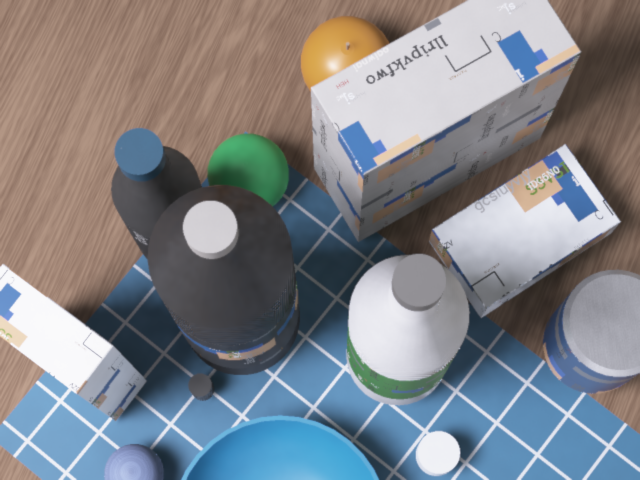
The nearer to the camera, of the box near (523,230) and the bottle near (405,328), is the bottle.
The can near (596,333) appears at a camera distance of 105 centimeters.
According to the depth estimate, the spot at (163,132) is 120 centimeters from the camera.
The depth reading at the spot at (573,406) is 115 centimeters.
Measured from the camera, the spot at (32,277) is 118 centimeters away.
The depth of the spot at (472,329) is 116 centimeters.
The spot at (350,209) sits 112 centimeters from the camera.
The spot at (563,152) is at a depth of 115 centimeters.
